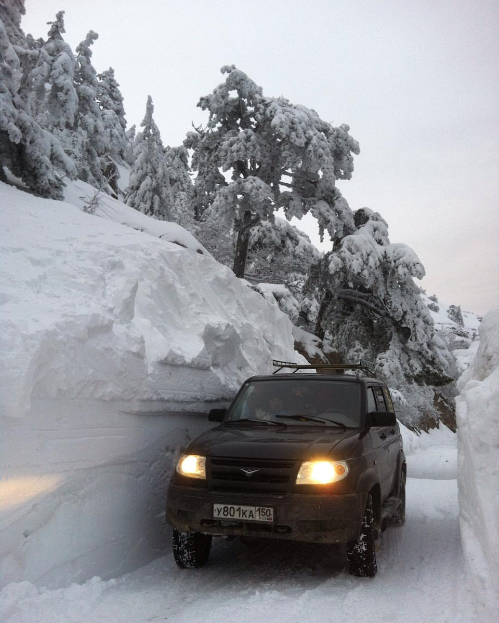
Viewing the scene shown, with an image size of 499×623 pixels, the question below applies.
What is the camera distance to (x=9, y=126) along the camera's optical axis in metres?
9.65

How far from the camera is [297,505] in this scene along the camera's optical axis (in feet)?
14.4

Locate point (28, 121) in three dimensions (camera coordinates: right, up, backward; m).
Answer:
(-4.12, 3.56, -10.21)

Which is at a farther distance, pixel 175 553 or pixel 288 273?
pixel 288 273

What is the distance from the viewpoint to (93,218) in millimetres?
8758

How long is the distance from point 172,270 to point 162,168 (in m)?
25.3

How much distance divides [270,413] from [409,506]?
3.90m

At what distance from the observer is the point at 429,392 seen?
22016 millimetres

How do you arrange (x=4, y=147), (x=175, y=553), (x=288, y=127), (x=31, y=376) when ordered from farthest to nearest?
(x=288, y=127), (x=4, y=147), (x=175, y=553), (x=31, y=376)

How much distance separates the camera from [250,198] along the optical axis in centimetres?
1855

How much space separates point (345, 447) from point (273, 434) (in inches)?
28.5

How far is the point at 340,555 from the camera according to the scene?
18.4 feet

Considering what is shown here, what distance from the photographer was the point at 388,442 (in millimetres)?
6309

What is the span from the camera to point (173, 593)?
4.53 meters

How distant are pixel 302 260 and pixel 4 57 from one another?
40.2ft

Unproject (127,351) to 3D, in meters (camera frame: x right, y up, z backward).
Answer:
(-1.23, -0.41, -5.53)

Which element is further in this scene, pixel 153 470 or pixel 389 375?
pixel 389 375

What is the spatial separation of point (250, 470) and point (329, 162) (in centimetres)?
1593

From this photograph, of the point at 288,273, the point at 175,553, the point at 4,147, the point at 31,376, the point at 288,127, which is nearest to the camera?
the point at 31,376

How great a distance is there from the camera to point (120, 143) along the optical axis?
6284 centimetres

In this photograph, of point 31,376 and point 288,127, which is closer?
point 31,376

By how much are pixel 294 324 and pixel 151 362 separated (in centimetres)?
1581

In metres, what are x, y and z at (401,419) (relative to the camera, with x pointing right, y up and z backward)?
(5.92, -4.22, -21.38)
